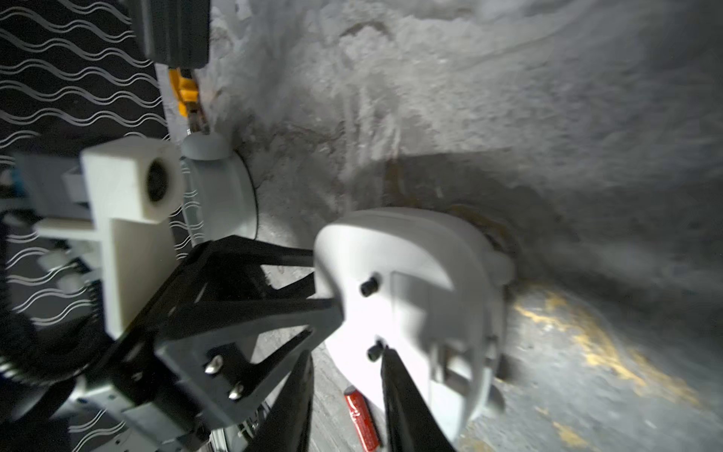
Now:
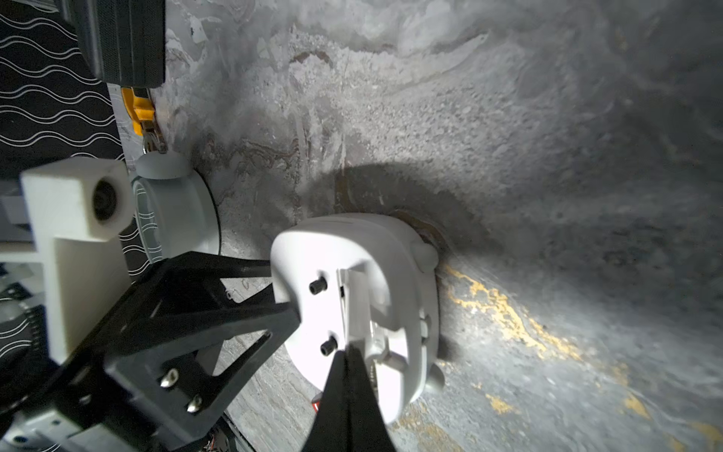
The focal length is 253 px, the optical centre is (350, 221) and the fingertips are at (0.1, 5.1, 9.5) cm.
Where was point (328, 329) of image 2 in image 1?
[375, 333]
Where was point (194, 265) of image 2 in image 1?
[236, 250]
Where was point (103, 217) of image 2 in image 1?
[155, 198]
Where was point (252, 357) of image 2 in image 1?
[293, 351]
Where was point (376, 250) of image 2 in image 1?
[441, 256]
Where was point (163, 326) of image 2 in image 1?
[209, 313]
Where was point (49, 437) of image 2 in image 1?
[107, 408]
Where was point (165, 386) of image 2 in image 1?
[210, 372]
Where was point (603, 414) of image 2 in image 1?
out of view
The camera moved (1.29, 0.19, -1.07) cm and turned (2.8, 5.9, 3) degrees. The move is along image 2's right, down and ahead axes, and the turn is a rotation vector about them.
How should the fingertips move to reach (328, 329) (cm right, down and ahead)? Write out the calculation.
In image 1: (375, 333)
Lens distortion: small
Corrected for the turn = (375, 333) rotated by (-2.8, -5.9, -3) degrees = (355, 347)
Shift in x = 355 - 328 = 27 px
Pixels from centre = 355 - 350 = 5 px
Depth = (focal length * move right - pixels from centre * move ahead) / shift = (253 * 1.29 - 5 * (-1.07)) / 27 = (326.37 - (-5.35)) / 27 = 331.72 / 27 = 12.3 cm
Right of the camera ~ -1.1 cm
Down from the camera ~ 4.9 cm
From the fingertips = (right, down, depth) - fingertips = (-1.1, 4.9, 12.3) - (0.1, 5.1, 9.5) = (-1.2, -0.2, 2.8) cm
Would the fingertips close on that exact spot? no
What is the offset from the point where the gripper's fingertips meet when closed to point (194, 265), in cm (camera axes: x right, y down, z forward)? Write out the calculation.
In image 1: (236, 250)
Lens distortion: small
Corrected for the turn = (236, 250) rotated by (-2.8, -5.9, -3) degrees = (204, 272)
Shift in x = 204 - 194 = 10 px
Pixels from centre = 204 - 350 = -146 px
Depth = (focal length * move right - pixels from centre * move ahead) / shift = (253 * 1.29 - (-146) * (-1.07)) / 10 = (326.37 - 156.22) / 10 = 170.15 / 10 = 17.0 cm
Right of the camera ~ -10.5 cm
Down from the camera ~ 2.8 cm
From the fingertips = (right, down, depth) - fingertips = (-10.5, 2.8, 17.0) - (0.1, 5.1, 9.5) = (-10.6, -2.3, 7.5) cm
Would the fingertips close on that exact spot? no
